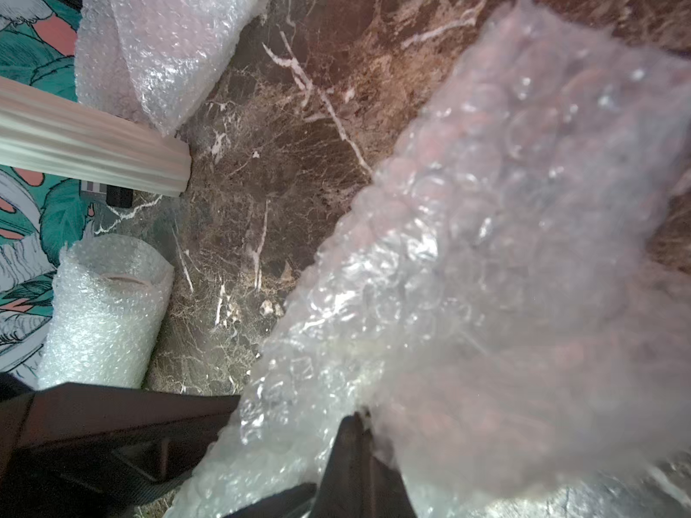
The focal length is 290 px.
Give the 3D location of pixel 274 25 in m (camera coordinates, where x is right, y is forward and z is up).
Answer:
(-0.058, 0.245, 0.179)

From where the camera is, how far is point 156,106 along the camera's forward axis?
269mm

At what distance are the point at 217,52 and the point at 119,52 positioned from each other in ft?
0.400

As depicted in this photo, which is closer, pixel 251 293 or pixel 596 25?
pixel 596 25

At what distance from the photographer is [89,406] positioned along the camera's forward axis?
9.6cm

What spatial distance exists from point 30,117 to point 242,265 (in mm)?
177

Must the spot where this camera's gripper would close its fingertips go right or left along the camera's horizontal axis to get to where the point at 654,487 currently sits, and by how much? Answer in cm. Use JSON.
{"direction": "right", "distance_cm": 11.1}

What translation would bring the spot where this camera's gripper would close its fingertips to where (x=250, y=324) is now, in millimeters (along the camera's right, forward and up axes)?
(-85, 157, 0)

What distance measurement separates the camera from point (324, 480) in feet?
0.213

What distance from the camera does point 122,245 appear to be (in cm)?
33.1

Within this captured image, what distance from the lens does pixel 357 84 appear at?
0.631 feet

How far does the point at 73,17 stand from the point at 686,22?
2.608ft

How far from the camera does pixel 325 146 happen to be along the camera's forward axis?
20.7 centimetres

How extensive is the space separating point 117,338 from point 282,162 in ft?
0.795

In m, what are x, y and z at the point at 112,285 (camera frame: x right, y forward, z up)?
(-0.221, 0.285, -0.023)

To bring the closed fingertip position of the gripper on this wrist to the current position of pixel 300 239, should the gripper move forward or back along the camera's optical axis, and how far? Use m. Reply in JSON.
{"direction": "forward", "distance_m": 0.125}

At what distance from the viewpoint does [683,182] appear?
9.9cm

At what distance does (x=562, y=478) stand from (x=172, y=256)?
377 mm

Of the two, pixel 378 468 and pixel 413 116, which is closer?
pixel 378 468

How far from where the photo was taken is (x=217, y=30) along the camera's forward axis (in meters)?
0.248

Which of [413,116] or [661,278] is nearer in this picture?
[661,278]

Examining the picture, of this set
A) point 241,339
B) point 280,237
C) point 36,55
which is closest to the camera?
point 280,237

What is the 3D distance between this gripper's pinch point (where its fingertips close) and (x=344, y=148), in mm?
159

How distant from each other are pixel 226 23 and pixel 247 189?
125mm

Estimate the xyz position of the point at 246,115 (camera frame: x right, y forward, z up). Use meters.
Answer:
(-0.088, 0.265, 0.119)

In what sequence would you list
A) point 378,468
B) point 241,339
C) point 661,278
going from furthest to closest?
point 241,339 > point 661,278 > point 378,468

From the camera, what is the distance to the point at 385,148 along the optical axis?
17.7 cm
